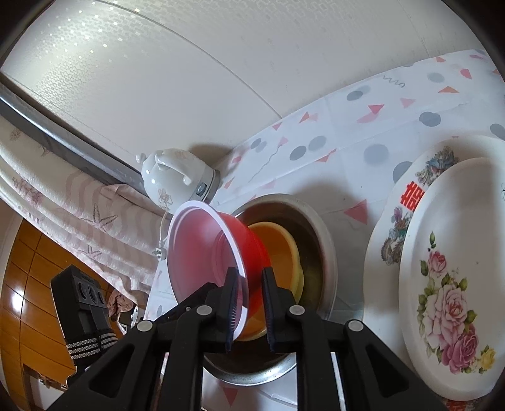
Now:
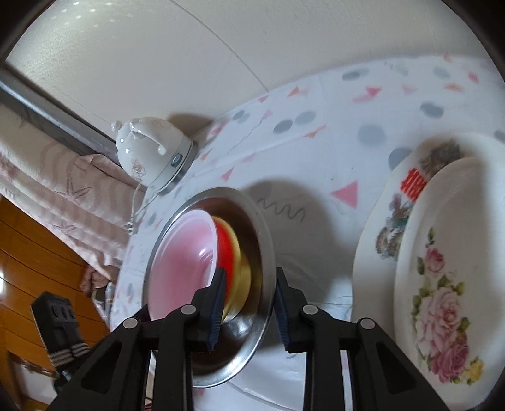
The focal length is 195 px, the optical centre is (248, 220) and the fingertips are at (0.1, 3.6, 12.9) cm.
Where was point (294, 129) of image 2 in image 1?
[308, 154]
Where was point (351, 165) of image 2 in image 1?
[360, 184]
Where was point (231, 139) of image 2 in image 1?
[252, 167]
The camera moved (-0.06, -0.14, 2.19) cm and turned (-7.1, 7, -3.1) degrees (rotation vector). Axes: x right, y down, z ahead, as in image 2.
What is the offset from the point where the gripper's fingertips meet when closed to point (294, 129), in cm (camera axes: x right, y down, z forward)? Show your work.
Same point in image 1: (308, 154)
Lens distortion: too large to triangulate
Estimated depth ≈ 22.5 cm
Right of the camera ≈ 5.9 cm
Down from the camera ≈ -11.7 cm
From the fingertips = (right, down, depth) − fingertips = (5.9, -11.7, 22.5) − (0.1, 3.6, 12.9) = (5.8, -15.3, 9.6) cm
Between the fingers? no
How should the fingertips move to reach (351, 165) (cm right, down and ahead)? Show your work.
Same point in image 1: (360, 184)
Lens distortion: too large to triangulate
Estimated depth ≈ 15.5 cm
Right of the camera ≈ 9.4 cm
Down from the camera ≈ -5.0 cm
From the fingertips = (right, down, depth) − fingertips = (9.4, -5.0, 15.5) − (0.1, 3.6, 12.9) = (9.3, -8.6, 2.6) cm
Between the fingers? no
